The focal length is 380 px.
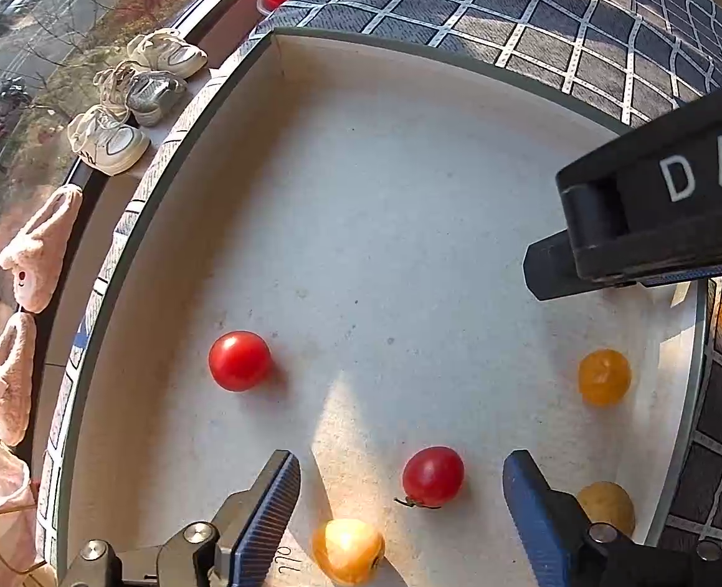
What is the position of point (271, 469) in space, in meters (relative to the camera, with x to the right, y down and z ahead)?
(-0.026, 0.048, 0.097)

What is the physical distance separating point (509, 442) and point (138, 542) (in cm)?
16.3

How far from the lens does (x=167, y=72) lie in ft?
2.019

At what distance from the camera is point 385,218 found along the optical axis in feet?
0.498

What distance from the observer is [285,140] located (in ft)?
0.547

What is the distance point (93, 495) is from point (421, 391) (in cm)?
14.2

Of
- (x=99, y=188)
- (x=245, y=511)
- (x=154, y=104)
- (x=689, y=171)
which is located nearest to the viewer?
(x=689, y=171)

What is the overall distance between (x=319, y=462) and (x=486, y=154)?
0.479 ft

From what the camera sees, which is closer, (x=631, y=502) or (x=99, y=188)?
(x=631, y=502)

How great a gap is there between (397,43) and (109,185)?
2.649ft

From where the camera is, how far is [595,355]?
0.402ft

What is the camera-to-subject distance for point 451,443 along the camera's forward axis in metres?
0.126

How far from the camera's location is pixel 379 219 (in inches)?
5.97

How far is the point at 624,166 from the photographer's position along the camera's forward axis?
0.045 meters

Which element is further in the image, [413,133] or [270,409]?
[413,133]

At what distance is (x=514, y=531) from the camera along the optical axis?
0.377 feet

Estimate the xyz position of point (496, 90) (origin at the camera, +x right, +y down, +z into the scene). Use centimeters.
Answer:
(5.6, -9.2, 14.5)

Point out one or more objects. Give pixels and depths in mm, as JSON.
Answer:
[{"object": "brown fruit", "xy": [610, 503], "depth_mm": 98}, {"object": "red tomato", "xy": [432, 477], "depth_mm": 108}, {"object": "orange tomato", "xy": [603, 377], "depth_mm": 116}, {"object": "yellow tomato", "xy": [348, 551], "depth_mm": 101}, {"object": "white box", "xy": [460, 193], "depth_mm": 154}]
